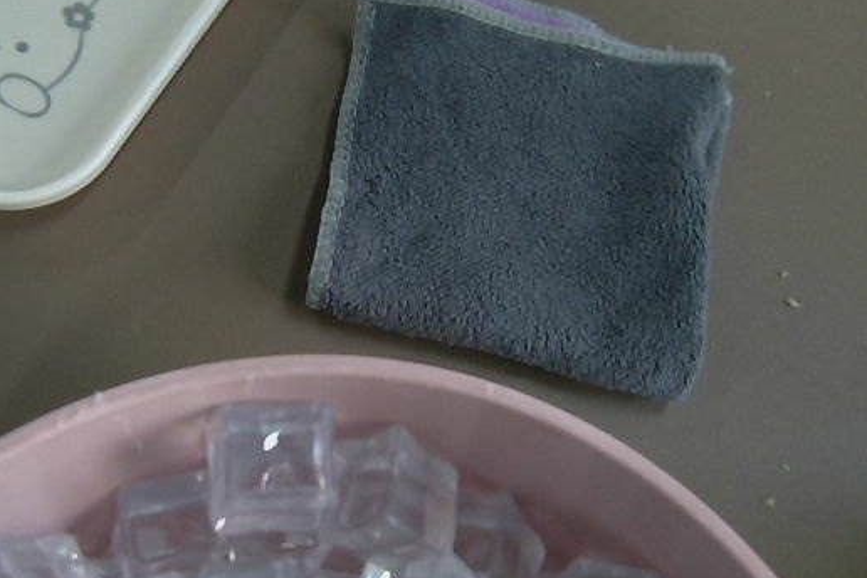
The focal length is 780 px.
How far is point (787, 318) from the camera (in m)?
0.259
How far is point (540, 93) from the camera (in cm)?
25.8
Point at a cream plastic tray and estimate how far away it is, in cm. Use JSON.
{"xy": [0, 81], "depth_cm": 24.7}
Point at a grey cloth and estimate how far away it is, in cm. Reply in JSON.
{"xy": [526, 167], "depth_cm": 25.1}
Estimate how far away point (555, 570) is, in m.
0.169
